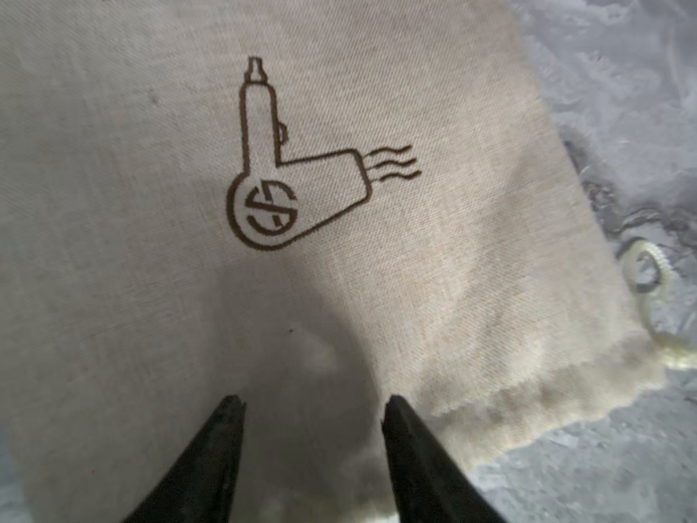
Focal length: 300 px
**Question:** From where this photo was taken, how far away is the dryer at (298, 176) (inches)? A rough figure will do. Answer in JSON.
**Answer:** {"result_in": 4}

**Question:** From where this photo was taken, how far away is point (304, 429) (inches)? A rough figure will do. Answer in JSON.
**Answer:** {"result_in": 4}

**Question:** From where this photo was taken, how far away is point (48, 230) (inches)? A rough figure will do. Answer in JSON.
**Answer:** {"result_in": 3}

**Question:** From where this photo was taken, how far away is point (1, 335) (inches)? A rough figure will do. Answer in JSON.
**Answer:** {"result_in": 3}

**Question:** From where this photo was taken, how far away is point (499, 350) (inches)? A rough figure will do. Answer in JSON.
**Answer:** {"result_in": 5}

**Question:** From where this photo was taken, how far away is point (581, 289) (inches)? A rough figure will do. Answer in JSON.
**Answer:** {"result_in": 5}

